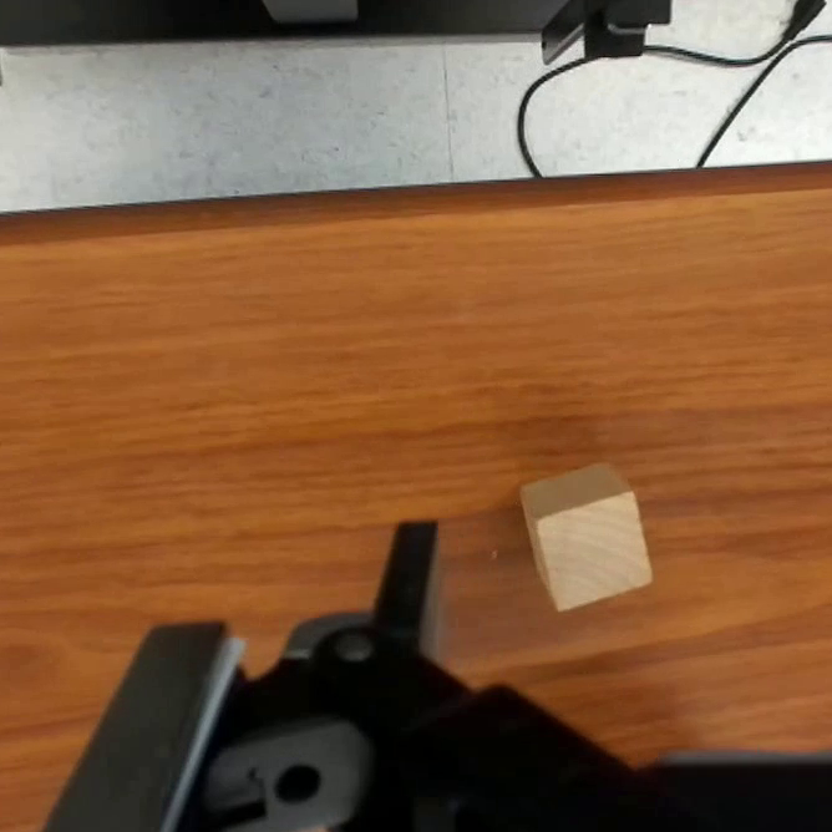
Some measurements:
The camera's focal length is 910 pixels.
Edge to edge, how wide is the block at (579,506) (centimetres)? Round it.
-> 3 cm
